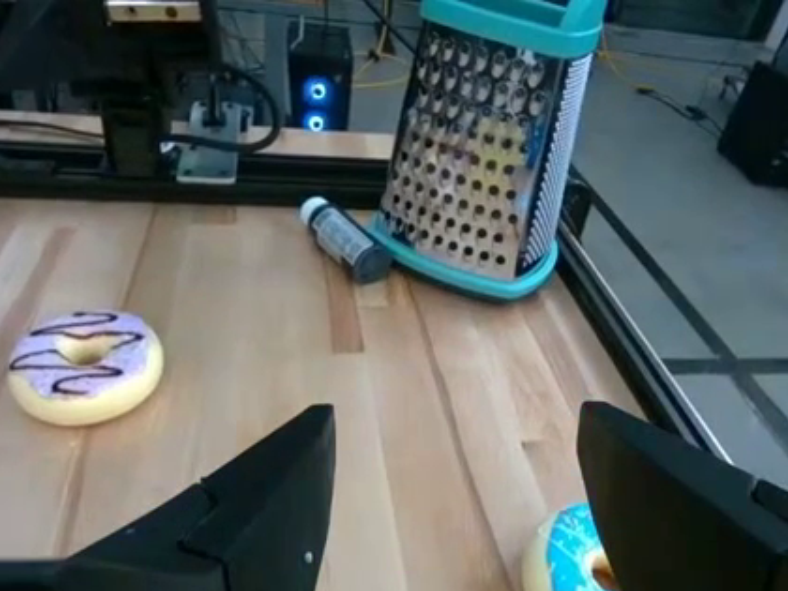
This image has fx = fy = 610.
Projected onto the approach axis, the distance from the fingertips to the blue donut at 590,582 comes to 12.8 centimeters.
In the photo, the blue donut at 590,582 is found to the right of the gripper.
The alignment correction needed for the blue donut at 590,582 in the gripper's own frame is 7.2 centimeters to the right and 14.9 centimeters down.
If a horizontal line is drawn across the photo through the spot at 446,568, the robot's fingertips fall above it.
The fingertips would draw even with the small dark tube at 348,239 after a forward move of 38.0 centimeters.
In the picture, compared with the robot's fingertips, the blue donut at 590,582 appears lower.
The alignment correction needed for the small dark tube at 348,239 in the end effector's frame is 6.1 centimeters to the left and 4.0 centimeters down.
